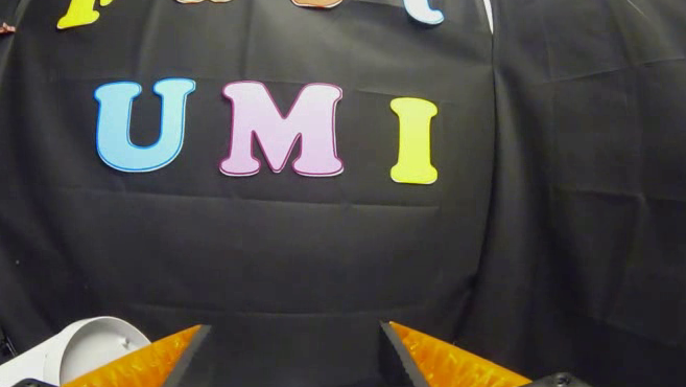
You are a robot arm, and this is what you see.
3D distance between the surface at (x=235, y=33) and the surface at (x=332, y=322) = 42.9 in.
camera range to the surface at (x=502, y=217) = 41.0 in.
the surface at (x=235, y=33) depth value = 37.8 in.
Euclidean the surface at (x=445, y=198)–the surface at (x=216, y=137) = 28.7 in.
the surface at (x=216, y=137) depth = 36.4 in.
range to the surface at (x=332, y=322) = 38.4 in.
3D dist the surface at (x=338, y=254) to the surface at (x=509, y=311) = 23.8 in.
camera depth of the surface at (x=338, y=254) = 38.4 in.
